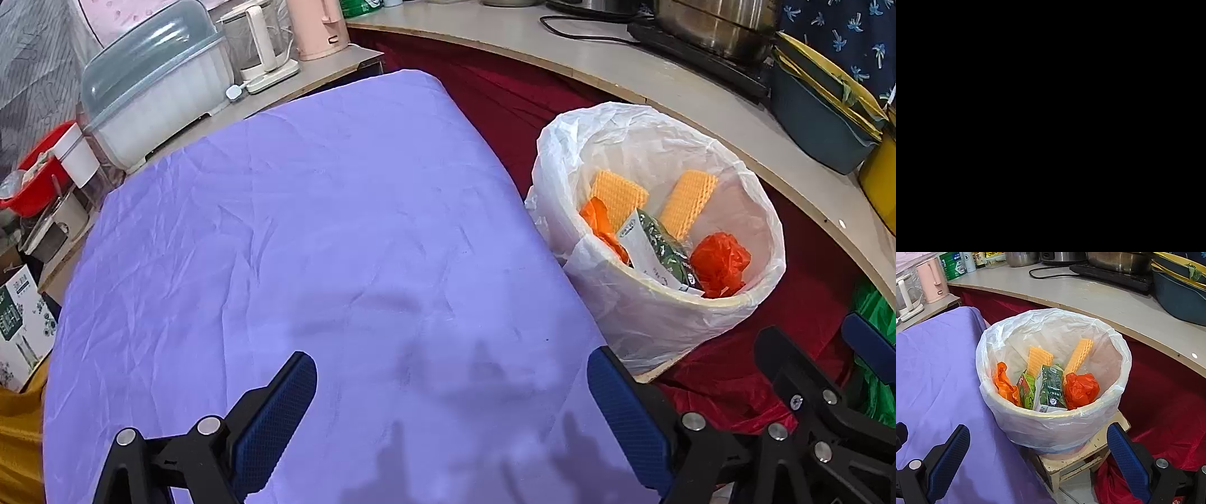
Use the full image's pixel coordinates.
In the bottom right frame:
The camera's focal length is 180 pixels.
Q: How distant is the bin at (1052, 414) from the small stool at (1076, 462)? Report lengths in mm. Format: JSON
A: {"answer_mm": 283}
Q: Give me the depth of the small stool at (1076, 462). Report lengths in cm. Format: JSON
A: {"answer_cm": 42.6}
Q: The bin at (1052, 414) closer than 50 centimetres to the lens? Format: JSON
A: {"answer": true}
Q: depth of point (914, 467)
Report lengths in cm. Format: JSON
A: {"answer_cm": 5.9}
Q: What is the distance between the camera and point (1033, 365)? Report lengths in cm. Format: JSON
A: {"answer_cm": 39.1}
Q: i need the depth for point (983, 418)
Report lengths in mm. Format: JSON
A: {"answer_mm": 249}
